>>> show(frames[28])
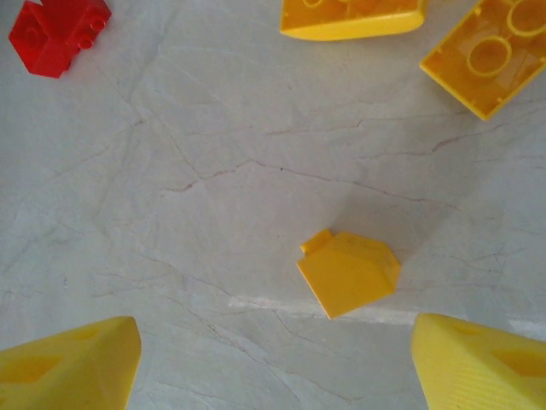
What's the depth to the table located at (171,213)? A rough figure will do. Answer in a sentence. The table located at (171,213) appears at a camera distance of 22 centimeters.
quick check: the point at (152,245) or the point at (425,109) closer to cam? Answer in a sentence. Between the point at (152,245) and the point at (425,109), the one that comes first in depth is the point at (425,109).
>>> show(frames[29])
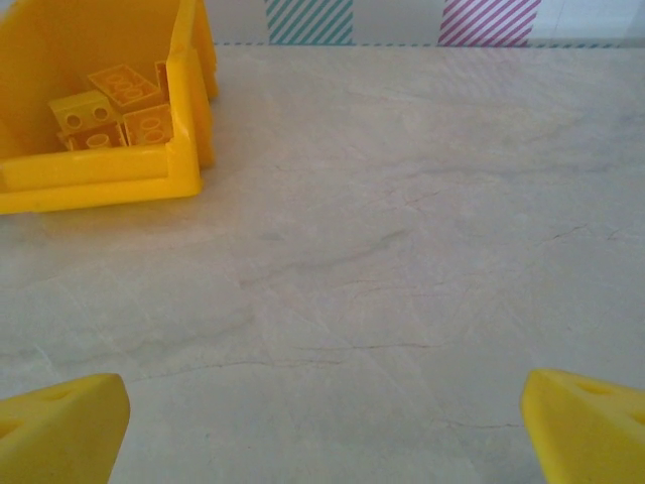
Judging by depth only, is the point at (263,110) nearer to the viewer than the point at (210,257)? No
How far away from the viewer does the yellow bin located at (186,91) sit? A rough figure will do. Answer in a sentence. Looking through the camera, the yellow bin located at (186,91) is about 20 centimeters away.
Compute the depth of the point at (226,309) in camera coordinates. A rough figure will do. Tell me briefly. The point at (226,309) is at a depth of 19 centimeters.
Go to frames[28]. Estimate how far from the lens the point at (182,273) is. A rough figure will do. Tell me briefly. The camera depth at the point at (182,273) is 22 centimeters.
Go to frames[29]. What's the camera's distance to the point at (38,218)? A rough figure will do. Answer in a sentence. The z-distance from the camera to the point at (38,218) is 24 centimeters.
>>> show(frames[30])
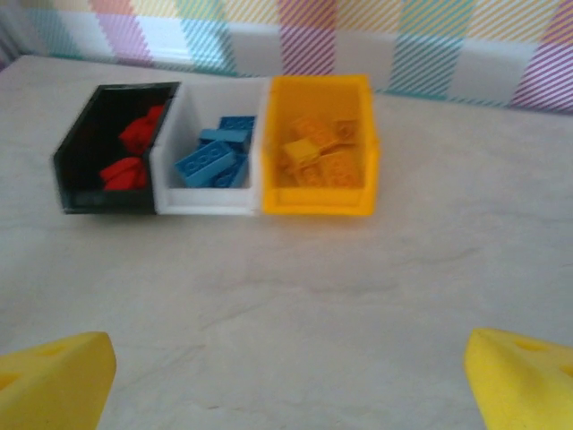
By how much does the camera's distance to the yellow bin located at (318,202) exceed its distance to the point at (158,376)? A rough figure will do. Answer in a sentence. The additional distance from the camera to the yellow bin located at (318,202), beyond the point at (158,376), is 6 centimeters.
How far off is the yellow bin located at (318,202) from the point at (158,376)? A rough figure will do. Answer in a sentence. The estimated distance from the yellow bin located at (318,202) to the point at (158,376) is 23 centimeters.
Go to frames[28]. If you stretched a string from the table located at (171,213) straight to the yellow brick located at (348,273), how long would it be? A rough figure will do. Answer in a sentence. The straight-line distance between the table located at (171,213) and the yellow brick located at (348,273) is 12 centimeters.
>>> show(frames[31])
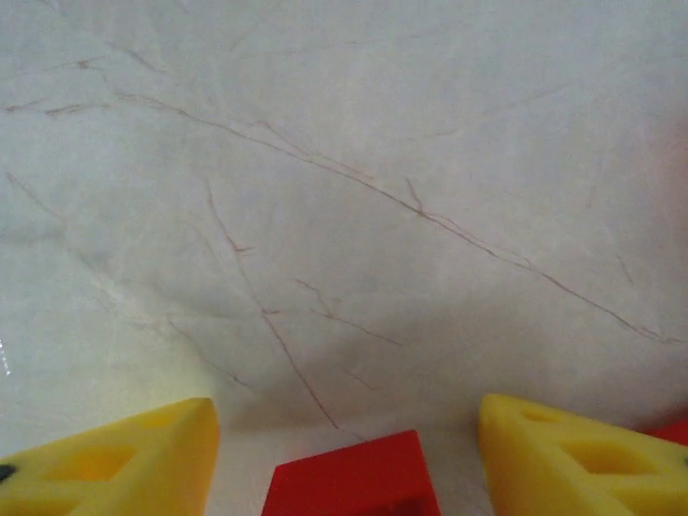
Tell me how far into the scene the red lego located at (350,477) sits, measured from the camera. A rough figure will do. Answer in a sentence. The red lego located at (350,477) has a depth from the camera of 8 centimeters.
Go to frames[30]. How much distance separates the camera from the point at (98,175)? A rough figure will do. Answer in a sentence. From the lens, the point at (98,175) is about 46 centimeters away.
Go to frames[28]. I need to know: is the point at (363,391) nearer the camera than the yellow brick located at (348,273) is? No
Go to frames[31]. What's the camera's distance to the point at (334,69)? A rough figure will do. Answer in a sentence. The estimated depth of the point at (334,69) from the camera is 9 centimeters.
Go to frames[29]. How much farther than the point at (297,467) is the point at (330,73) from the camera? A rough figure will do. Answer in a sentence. Along the depth axis, the point at (330,73) lies beyond the point at (297,467) by 20 centimeters.
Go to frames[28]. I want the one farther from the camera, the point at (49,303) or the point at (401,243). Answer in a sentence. Measured from the camera, the farther of the point at (49,303) and the point at (401,243) is the point at (49,303).
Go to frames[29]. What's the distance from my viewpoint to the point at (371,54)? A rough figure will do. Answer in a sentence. Relative to the camera, the point at (371,54) sits at a depth of 37 centimeters.
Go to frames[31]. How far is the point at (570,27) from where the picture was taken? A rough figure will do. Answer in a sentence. In camera coordinates, the point at (570,27) has a depth of 8 centimeters.
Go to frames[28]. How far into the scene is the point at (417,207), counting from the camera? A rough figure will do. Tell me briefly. The depth of the point at (417,207) is 15 centimeters.
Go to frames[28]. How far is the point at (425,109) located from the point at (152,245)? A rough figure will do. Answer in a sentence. A straight line from the point at (425,109) to the point at (152,245) would be 18 centimeters long.
